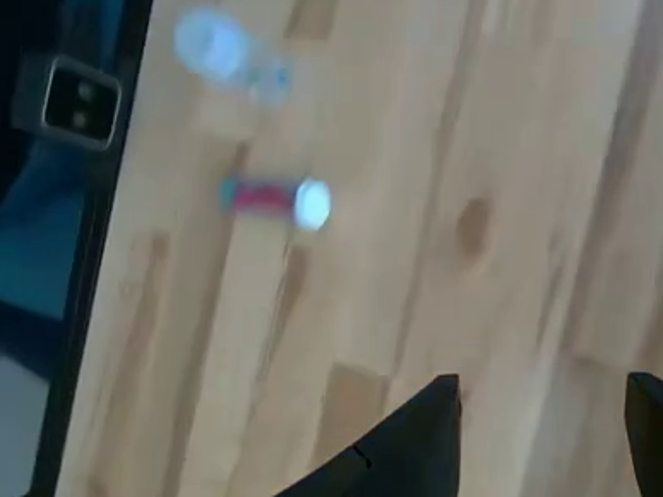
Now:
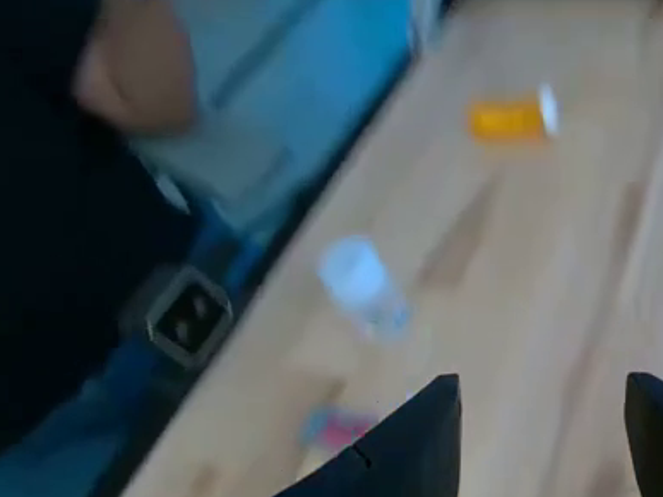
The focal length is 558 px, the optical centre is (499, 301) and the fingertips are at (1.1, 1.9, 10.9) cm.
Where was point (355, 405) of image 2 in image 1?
[261, 165]
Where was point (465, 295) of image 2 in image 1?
[339, 45]
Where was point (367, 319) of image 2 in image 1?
[247, 84]
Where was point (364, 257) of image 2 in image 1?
[221, 26]
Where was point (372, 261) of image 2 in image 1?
[232, 27]
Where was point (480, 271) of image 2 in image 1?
[348, 18]
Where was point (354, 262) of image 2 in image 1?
[213, 31]
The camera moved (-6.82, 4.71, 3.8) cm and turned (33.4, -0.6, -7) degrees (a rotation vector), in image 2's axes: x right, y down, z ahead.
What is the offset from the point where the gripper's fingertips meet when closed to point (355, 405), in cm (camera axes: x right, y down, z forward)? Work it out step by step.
Match in image 1: (261, 165)
Lens distortion: small
Corrected for the turn = (261, 165) rotated by (-33.4, 0.6, 7) degrees = (262, 471)
Disparity in x = 262 - 355 = -93 px
Pixels from centre = 262 - 499 = -237 px
Depth = (focal length * move right - pixels from centre * move ahead) / disparity = (558 * (-6.82) - (-237) * 3.8) / (-93) = (-3805.56 - (-900.6)) / (-93) = -2904.96 / (-93) = 31.2 cm
Right of the camera = (x - centre x) * depth / focal length = (355 - 499) * 31.2 / 558 = -8.1 cm
Down from the camera = (y - centre y) * depth / focal length = (405 - 301) * 31.2 / 558 = 5.8 cm
Offset = (right, down, depth) - fingertips = (-8.1, 5.8, 31.2) - (1.1, 1.9, 10.9) = (-9.2, 3.9, 20.3) cm
If I closed now, would that point be between the fingertips? no
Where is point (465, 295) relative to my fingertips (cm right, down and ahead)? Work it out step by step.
Match in image 1: (339, 45)
Lens distortion: small
Corrected for the turn = (339, 45) rotated by (-33.4, 0.6, 7) degrees = (369, 371)
Disparity in x = 369 - 465 = -96 px
Pixels from centre = 369 - 499 = -130 px
Depth = (focal length * move right - pixels from centre * move ahead) / disparity = (558 * (-6.82) - (-130) * 3.8) / (-96) = (-3805.56 - (-494)) / (-96) = -3311.56 / (-96) = 34.5 cm
Right of the camera = (x - centre x) * depth / focal length = (465 - 499) * 34.5 / 558 = -2.1 cm
Down from the camera = (y - centre y) * depth / focal length = (295 - 301) * 34.5 / 558 = -0.4 cm
Offset = (right, down, depth) - fingertips = (-2.1, -0.4, 34.5) - (1.1, 1.9, 10.9) = (-3.2, -2.3, 23.6) cm
If I closed now, would that point be between the fingertips? no
